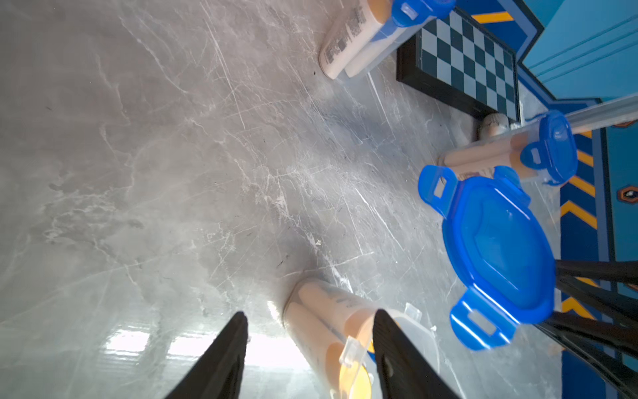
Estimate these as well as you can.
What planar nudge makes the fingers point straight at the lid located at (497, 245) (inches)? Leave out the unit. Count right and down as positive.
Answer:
[4.4, -0.1]
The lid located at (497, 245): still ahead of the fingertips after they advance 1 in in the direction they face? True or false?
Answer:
True
